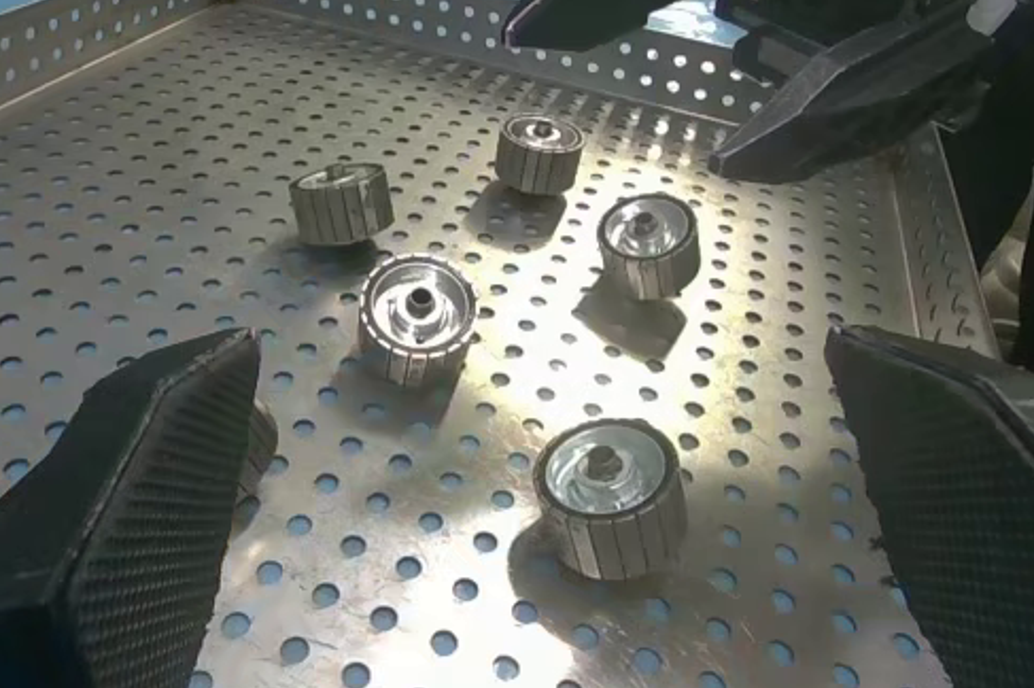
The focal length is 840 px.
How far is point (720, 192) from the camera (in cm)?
38.5
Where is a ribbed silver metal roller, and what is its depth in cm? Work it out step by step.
Location: (606, 478)
Endpoints: (596, 420), (628, 579)
Size in the image = sqrt((628 - 596)^2 + (579 - 420)^2) = 162 px
True size: about 4.1 cm
Distance = focal length * true size / size in the image = 840 * 4.1 / 162 = 21.3 cm
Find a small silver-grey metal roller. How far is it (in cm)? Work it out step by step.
Location: (648, 232)
Endpoints: (601, 253), (696, 241)
Size in the image = sqrt((696 - 601)^2 + (253 - 241)^2) = 96 px
True size: about 3.4 cm
Distance = focal length * true size / size in the image = 840 * 3.4 / 96 = 29.8 cm
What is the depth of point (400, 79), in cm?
45.9
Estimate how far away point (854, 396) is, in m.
0.098
